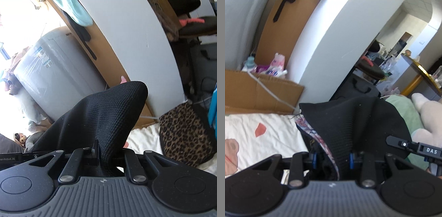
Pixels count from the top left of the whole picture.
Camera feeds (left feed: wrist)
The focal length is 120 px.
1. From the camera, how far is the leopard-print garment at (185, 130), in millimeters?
447 mm
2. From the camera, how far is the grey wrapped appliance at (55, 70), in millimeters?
683 mm
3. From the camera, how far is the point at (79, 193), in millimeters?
45 mm
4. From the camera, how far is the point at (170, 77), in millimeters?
510 mm
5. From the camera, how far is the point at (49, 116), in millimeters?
965 mm
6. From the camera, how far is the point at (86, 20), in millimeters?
590 mm
